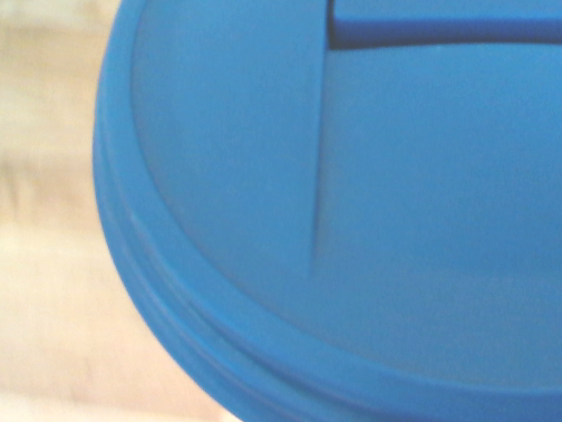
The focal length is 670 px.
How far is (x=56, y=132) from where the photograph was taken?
41.2 cm

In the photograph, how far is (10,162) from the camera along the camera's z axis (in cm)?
40.9

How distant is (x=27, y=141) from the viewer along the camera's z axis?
0.41 metres

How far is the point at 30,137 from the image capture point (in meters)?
0.41
